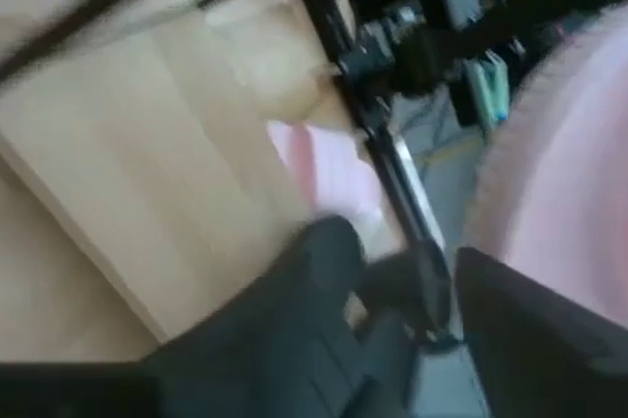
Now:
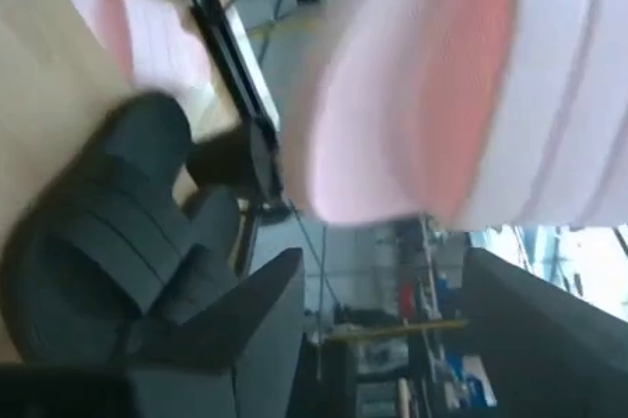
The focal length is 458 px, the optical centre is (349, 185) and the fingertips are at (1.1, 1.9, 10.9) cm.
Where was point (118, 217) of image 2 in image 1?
[297, 346]
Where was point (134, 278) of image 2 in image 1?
[306, 411]
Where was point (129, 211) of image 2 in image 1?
[307, 341]
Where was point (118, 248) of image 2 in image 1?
[295, 380]
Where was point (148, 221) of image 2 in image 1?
[324, 349]
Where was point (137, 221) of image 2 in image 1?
[314, 350]
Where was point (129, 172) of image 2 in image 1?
[310, 291]
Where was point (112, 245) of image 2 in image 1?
[291, 380]
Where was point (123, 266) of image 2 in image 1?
[297, 395]
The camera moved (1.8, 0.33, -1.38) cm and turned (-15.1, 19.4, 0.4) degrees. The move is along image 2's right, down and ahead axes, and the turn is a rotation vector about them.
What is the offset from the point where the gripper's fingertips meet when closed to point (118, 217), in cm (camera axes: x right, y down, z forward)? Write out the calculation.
Same point in image 1: (297, 346)
Lens distortion: small, but the shift is too small to rely on once the turn is undone
Depth ≈ 29.9 cm
Right of the camera = (x - centre x) × depth / focal length = (118 - 349) × 29.9 / 458 = -15.1 cm
Down from the camera = (y - centre y) × depth / focal length = (217 - 185) × 29.9 / 458 = 2.1 cm
Offset = (right, down, depth) - fingertips = (-15.1, 2.1, 29.9) - (1.1, 1.9, 10.9) = (-16.2, 0.2, 19.0) cm
Would closing now pinch that exact spot? no
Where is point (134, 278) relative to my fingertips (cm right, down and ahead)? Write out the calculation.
Same point in image 1: (306, 411)
Lens distortion: small, but the shift is too small to rely on once the turn is undone
Depth ≈ 30.4 cm
Right of the camera = (x - centre x) × depth / focal length = (134 - 349) × 30.4 / 458 = -14.3 cm
Down from the camera = (y - centre y) × depth / focal length = (278 - 185) × 30.4 / 458 = 6.2 cm
Offset = (right, down, depth) - fingertips = (-14.3, 6.2, 30.4) - (1.1, 1.9, 10.9) = (-15.4, 4.3, 19.5) cm
Would closing now pinch that exact spot? no
